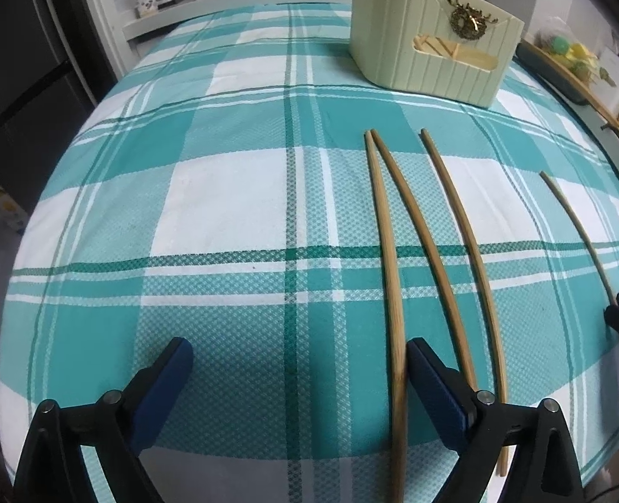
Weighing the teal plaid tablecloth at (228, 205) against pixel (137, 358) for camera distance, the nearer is pixel (137, 358).
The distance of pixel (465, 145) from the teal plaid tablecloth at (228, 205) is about 7.3 inches.
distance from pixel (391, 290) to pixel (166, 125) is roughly 8.4 inches
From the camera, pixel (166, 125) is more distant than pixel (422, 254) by 2.2 inches.
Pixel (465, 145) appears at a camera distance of 7.0 inches.
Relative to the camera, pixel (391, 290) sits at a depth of 4.7 inches.
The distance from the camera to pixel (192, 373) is 4.0 inches.
